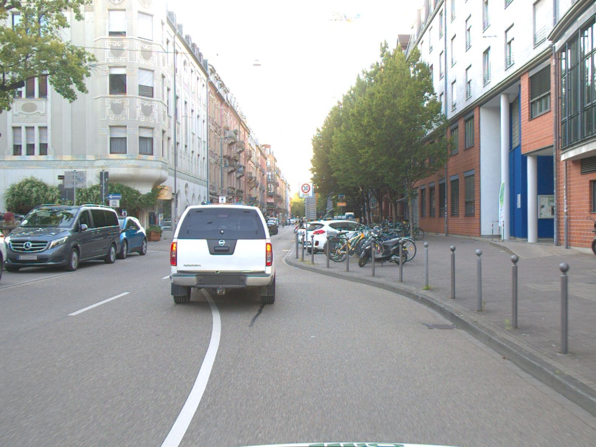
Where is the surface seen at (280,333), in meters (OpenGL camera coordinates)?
(-0.24, -1.44, -8.26)

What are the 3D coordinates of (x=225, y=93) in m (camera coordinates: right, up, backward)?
(-9.07, 15.59, -76.24)

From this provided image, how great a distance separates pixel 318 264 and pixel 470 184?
18342 mm

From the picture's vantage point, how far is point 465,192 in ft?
117

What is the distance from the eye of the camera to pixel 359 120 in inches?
1352

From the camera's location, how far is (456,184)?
38.1m

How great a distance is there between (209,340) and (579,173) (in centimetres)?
1686

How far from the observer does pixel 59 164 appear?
4022cm

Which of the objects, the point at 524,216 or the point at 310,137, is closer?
the point at 524,216

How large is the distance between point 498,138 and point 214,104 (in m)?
40.9

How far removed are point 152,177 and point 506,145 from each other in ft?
75.0

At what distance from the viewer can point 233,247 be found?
9.96 m

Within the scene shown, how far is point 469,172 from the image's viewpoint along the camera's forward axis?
114 ft

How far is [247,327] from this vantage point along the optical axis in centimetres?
887

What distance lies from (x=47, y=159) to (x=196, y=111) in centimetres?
1942

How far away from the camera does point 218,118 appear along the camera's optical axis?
7107 cm

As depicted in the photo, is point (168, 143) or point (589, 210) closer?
point (589, 210)

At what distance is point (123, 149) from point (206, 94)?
24.5 m

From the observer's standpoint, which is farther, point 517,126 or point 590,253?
point 517,126

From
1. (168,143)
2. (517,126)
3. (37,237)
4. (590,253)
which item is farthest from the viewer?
(168,143)

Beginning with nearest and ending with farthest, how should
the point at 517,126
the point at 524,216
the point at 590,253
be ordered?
1. the point at 590,253
2. the point at 524,216
3. the point at 517,126

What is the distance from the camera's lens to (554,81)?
22.0 metres

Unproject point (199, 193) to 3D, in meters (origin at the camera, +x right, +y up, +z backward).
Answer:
(-9.48, 2.71, -58.60)
